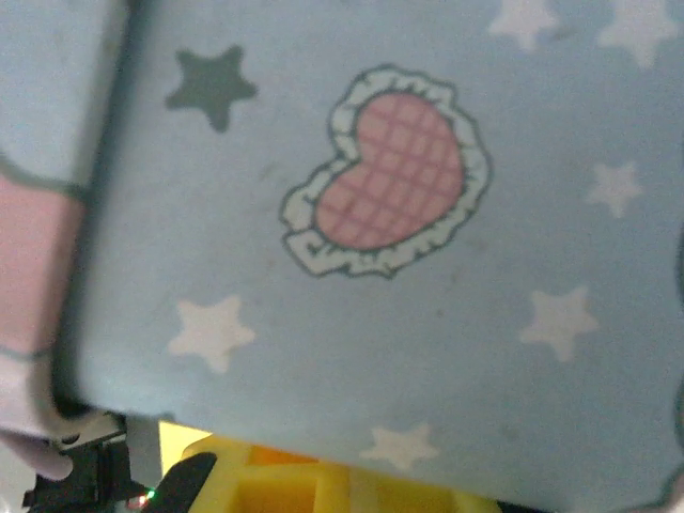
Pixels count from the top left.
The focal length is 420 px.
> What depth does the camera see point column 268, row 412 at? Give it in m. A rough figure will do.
0.05 m
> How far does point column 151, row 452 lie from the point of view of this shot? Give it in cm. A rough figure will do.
13 cm
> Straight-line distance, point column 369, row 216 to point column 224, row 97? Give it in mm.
22 mm
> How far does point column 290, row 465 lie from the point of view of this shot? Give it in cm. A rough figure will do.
6 cm
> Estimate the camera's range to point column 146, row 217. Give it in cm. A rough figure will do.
5 cm
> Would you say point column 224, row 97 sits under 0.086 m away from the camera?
Yes
